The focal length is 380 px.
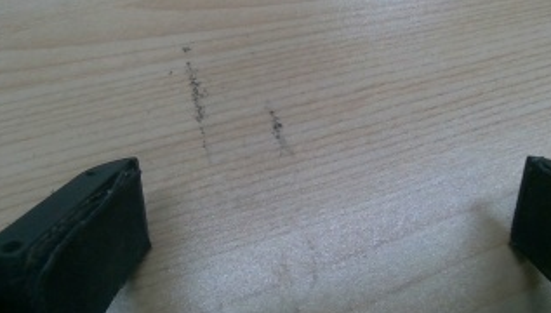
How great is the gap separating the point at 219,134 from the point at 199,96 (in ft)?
0.051

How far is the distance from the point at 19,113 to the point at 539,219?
142 millimetres

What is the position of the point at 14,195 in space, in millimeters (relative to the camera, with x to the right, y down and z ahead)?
(-72, 11, 106)

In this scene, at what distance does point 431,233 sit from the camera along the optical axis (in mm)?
96

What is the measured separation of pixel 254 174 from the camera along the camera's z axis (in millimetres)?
105

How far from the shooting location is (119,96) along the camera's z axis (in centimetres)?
11.8

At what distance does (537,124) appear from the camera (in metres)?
0.108

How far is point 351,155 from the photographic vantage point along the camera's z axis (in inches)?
4.18

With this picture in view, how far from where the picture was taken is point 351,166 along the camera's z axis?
105mm

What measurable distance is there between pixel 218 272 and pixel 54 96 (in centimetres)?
7.7

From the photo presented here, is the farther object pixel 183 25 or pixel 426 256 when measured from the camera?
pixel 183 25

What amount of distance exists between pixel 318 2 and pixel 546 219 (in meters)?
0.097

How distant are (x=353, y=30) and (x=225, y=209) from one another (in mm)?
74

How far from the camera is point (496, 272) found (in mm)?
91

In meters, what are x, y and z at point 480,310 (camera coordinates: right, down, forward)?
(0.049, 0.036, 0.088)

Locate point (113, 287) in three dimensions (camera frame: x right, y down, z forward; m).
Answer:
(-0.031, 0.025, 0.074)

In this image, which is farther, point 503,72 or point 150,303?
point 503,72

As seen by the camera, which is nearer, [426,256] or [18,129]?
[426,256]

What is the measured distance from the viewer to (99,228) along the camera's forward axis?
6.9 centimetres

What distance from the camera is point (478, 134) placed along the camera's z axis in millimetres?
107

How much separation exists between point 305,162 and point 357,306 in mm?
39
